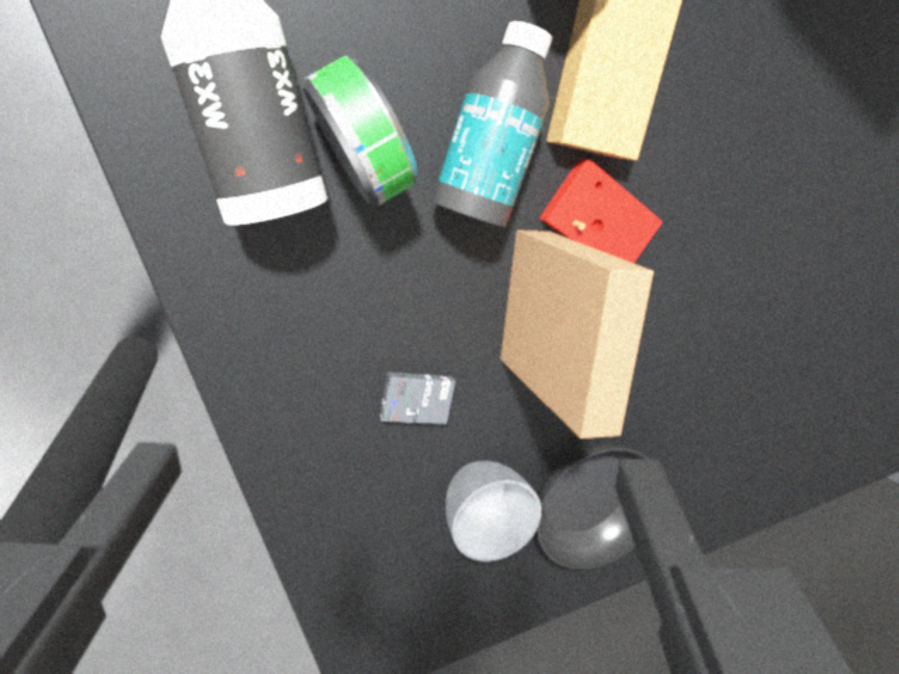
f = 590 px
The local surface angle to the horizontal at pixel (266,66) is 33 degrees.
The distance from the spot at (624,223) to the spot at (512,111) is 0.15 metres.
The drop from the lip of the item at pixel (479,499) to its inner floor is 0.05 metres.
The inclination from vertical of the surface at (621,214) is 90 degrees.
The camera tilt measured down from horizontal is 64 degrees.
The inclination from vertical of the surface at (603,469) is 90 degrees.
